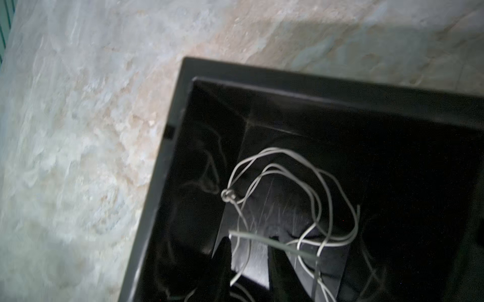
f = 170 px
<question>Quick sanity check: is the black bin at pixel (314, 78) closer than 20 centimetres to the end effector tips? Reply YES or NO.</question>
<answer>YES</answer>
